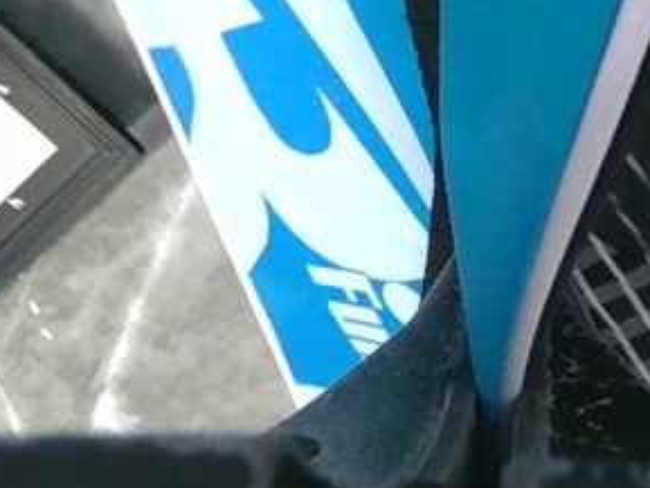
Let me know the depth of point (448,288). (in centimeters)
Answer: 11.8 centimeters
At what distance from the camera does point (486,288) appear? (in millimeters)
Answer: 96 millimeters
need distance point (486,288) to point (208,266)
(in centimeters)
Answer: 19.3 centimeters
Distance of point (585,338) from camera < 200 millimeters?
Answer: yes
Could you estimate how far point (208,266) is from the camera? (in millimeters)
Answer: 284 millimeters
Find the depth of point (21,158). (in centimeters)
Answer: 25.6 centimeters
